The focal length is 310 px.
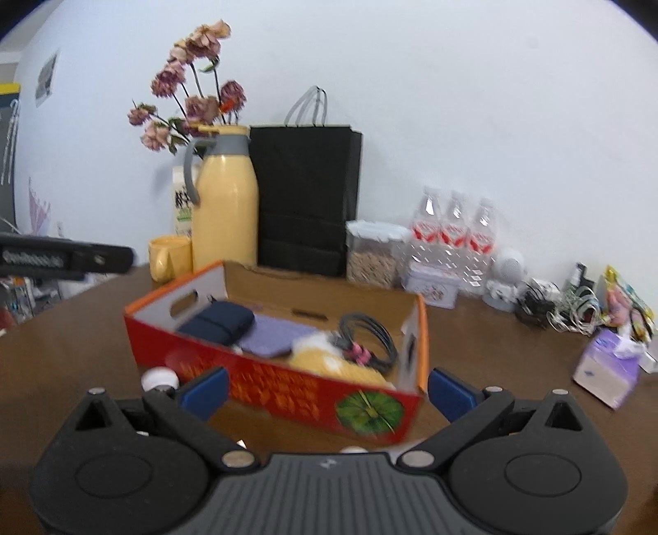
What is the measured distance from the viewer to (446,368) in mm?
390

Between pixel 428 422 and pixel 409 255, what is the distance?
16.01 inches

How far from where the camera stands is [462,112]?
0.54 metres

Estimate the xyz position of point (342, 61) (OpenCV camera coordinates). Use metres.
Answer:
(0.031, -0.562, 0.567)

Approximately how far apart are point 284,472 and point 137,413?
0.178 feet

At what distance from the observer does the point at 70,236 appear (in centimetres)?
114.2

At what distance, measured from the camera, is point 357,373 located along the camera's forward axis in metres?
0.28

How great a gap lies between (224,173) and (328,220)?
23.0cm

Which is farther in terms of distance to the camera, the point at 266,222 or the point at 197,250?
the point at 266,222

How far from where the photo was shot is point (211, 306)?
393mm

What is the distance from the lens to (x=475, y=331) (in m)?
0.50

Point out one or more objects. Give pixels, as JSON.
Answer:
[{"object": "coiled black cable", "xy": [370, 333]}]

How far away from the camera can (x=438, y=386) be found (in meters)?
0.12

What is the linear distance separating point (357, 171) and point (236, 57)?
1.666ft

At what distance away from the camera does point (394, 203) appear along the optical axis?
0.67 metres

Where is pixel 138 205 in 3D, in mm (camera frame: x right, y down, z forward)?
(-689, -333, 913)

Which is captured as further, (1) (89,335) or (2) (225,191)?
(2) (225,191)
